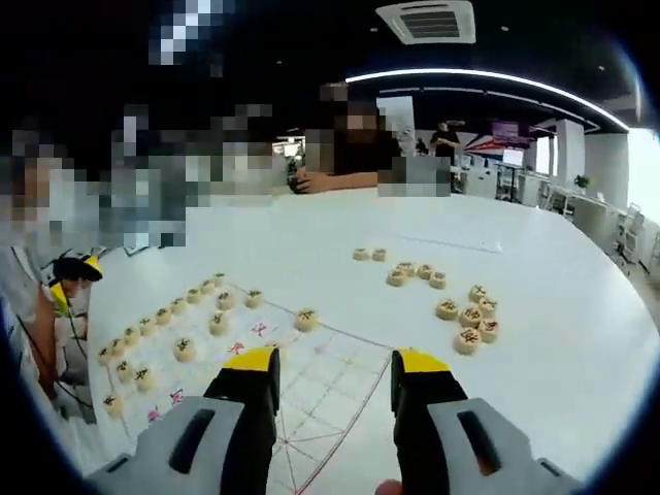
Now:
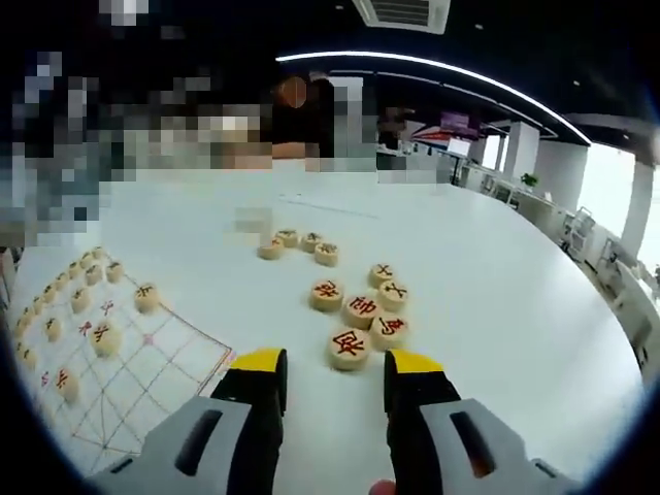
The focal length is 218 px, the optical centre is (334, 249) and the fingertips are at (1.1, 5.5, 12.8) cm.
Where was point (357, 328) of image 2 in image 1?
[471, 327]
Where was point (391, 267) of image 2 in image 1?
[484, 287]
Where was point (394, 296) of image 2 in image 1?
[489, 307]
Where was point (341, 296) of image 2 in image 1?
[457, 309]
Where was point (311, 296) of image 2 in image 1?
[439, 310]
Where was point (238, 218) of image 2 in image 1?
[357, 252]
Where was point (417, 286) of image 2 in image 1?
[504, 300]
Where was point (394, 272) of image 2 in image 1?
[486, 291]
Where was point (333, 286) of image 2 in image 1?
[452, 302]
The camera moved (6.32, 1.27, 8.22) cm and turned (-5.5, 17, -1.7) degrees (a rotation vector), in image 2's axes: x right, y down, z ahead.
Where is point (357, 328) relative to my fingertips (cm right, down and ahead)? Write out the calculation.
Match in image 1: (471, 327)
Lens distortion: too large to triangulate
Estimated depth ≈ 14.4 cm
Right of the camera ≈ 1.6 cm
Down from the camera ≈ 5.5 cm
Offset = (right, down, depth) - fingertips = (1.6, 5.5, 14.4) - (1.1, 5.5, 12.8) = (0.5, 0.0, 1.6) cm
Between the fingers? no
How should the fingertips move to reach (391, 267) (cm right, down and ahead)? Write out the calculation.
Match in image 1: (484, 287)
Lens distortion: too large to triangulate
Estimated depth ≈ 19.6 cm
Right of the camera ≈ 5.3 cm
Down from the camera ≈ 1.7 cm
Offset = (right, down, depth) - fingertips = (5.3, 1.7, 19.6) - (1.1, 5.5, 12.8) = (4.2, -3.8, 6.8) cm
Between the fingers? no
